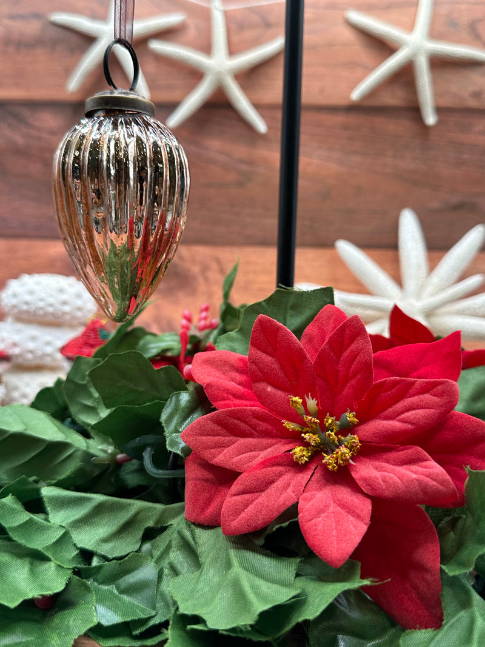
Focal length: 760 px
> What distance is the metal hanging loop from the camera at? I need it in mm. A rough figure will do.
313
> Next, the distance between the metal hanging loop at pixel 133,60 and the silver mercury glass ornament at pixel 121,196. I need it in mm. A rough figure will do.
57
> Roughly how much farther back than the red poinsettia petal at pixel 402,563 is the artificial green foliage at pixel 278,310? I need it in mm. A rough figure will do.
59
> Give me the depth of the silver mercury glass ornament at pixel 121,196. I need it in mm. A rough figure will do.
305
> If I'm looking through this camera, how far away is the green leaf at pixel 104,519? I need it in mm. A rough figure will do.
306
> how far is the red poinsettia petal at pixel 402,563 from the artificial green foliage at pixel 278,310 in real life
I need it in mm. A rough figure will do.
116
